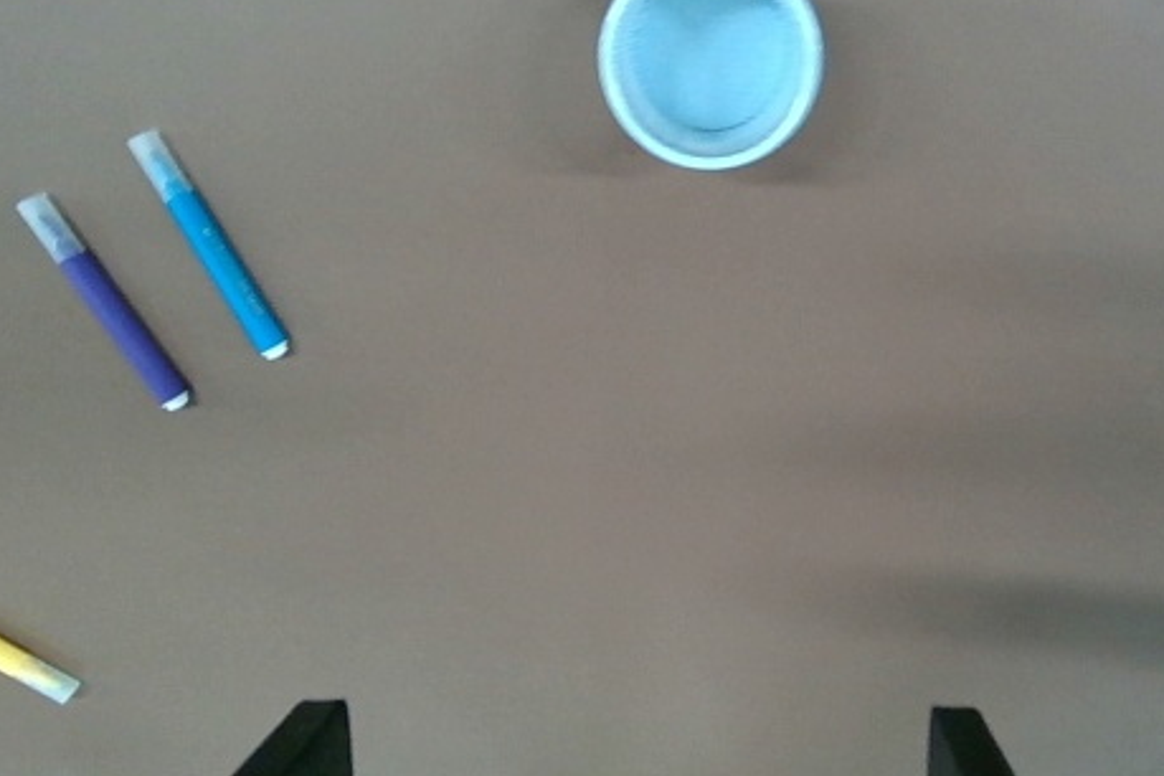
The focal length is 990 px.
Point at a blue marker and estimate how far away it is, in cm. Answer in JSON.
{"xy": [194, 219], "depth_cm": 51.9}
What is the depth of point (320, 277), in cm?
53.9
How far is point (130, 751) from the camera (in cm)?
65.1
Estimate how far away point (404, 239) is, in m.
0.531
